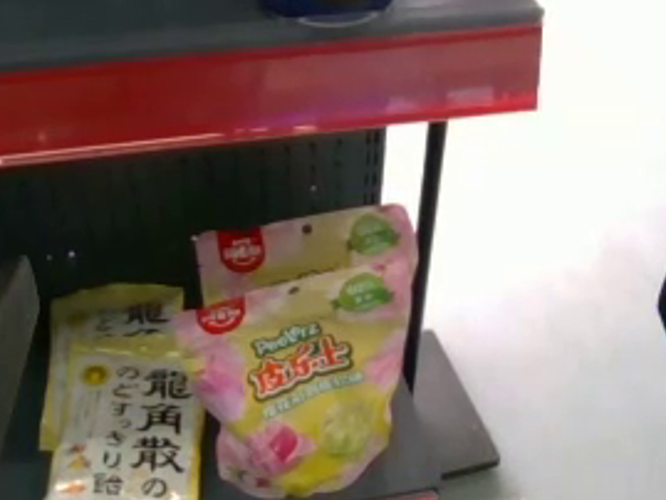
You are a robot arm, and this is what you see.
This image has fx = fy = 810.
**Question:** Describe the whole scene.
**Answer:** A dark store-style shelf with a red strip along its upper edge holds several packaged bags. Two pink and yellow bags stand one behind the other, next to yellowish bags with Japanese writing. To the right of the shelf is a bright, pale floor.

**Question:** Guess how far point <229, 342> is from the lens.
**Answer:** approx. 598 millimeters

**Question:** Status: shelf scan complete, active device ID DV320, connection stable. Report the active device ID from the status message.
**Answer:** DV320

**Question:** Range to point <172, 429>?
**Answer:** approx. 713 millimeters

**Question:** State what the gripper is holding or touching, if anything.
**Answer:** No gripper is clearly visible, and nothing in view appears to be held.

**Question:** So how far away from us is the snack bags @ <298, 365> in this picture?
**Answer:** approx. 626 millimeters

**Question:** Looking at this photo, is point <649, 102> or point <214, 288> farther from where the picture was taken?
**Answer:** point <649, 102>

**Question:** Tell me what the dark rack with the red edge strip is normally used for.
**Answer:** Displaying products for sale

